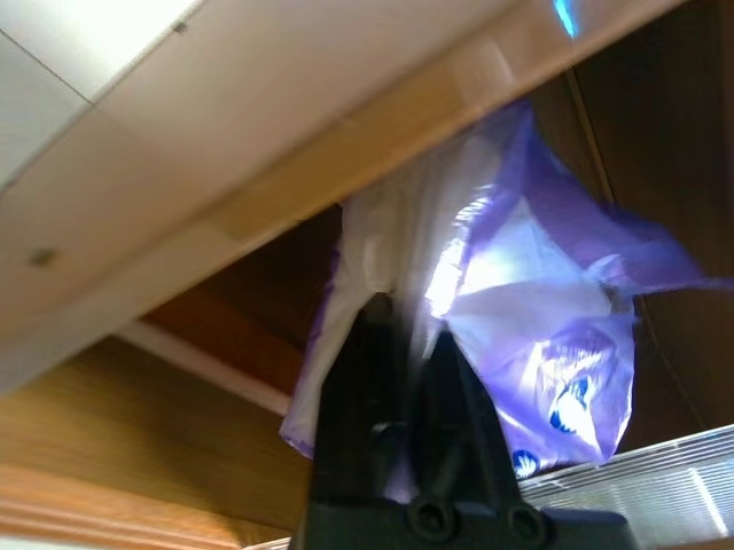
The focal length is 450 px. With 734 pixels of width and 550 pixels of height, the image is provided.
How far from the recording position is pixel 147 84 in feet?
0.325

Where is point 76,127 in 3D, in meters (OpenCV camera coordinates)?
(-0.071, -0.036, 0.109)

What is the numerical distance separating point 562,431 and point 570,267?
46 mm

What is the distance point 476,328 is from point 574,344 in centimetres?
3.2

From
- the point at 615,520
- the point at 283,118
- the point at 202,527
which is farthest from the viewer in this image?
the point at 202,527

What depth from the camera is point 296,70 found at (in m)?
0.084

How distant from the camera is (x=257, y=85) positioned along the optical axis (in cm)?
8.8

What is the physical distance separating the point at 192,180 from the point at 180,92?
2.0cm

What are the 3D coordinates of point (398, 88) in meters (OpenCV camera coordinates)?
(0.006, -0.032, 0.077)

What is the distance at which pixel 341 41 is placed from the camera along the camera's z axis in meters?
0.080

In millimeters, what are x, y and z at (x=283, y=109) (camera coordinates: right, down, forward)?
(-16, -32, 86)

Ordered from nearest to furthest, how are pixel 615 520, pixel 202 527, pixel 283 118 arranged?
pixel 615 520 → pixel 283 118 → pixel 202 527

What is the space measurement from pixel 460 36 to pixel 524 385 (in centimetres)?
8.5

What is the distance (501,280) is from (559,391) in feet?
0.127

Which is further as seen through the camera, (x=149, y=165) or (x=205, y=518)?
(x=205, y=518)

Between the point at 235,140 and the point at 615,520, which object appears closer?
the point at 615,520

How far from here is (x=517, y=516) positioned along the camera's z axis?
61mm

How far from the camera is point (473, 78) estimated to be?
74mm

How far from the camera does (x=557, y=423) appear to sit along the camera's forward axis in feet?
0.400

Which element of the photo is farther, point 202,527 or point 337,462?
point 202,527

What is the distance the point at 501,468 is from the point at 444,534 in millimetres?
15

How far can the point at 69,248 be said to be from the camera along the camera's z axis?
0.108m

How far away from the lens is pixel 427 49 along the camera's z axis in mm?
74
